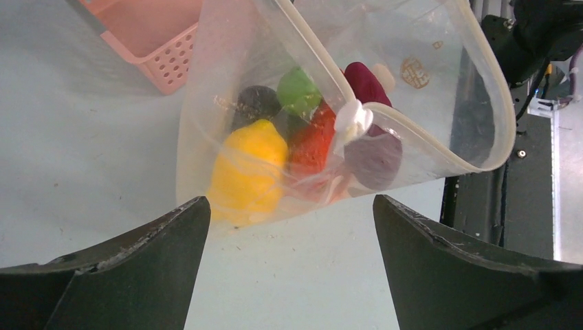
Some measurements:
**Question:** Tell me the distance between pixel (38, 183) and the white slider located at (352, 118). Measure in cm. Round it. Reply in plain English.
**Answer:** In the real scene, pixel (38, 183) and the white slider located at (352, 118) are separated by 40 centimeters, point to point.

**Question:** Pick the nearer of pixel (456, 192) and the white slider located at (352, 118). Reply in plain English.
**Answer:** Between the white slider located at (352, 118) and pixel (456, 192), the nearer to the camera turns out to be the white slider located at (352, 118).

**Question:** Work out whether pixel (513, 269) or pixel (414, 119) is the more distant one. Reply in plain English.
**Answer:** Checking pixel (513, 269) against pixel (414, 119), the farther from the camera turns out to be pixel (414, 119).

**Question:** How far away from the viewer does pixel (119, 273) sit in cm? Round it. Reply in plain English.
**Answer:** The distance from the camera to pixel (119, 273) is 7 centimeters.

